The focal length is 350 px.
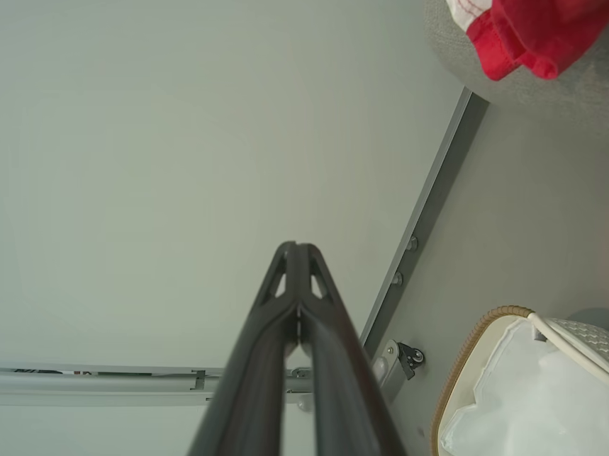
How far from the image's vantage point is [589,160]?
0.482 m

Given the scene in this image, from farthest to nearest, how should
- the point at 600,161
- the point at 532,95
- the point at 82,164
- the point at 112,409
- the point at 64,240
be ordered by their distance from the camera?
the point at 112,409, the point at 64,240, the point at 82,164, the point at 600,161, the point at 532,95

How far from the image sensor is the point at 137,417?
703 mm

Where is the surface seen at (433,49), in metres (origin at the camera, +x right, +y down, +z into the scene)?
(0.123, -0.171, 0.332)

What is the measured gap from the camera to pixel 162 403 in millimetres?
740

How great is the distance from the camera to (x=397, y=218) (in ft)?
2.453

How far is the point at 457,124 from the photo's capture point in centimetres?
66.5

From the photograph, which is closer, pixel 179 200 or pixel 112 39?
pixel 112 39

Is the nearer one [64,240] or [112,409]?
[64,240]

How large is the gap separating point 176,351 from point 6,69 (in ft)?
2.149

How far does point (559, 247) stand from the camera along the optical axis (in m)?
0.513

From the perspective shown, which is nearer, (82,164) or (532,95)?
(532,95)

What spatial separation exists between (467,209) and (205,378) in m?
0.727

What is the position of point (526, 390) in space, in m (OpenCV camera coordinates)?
(0.292, 0.214, 0.465)

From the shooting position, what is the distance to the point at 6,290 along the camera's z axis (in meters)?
0.655

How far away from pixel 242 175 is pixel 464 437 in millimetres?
538

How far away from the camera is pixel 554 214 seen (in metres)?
0.525

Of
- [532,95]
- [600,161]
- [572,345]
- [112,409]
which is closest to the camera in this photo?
[532,95]

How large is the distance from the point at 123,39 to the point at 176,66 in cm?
8.3

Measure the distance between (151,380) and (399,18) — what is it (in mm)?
904

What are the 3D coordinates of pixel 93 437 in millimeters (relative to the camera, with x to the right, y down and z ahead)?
(-413, 414, 652)

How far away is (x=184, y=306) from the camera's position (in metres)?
0.762

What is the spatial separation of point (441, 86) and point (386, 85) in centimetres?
10.3
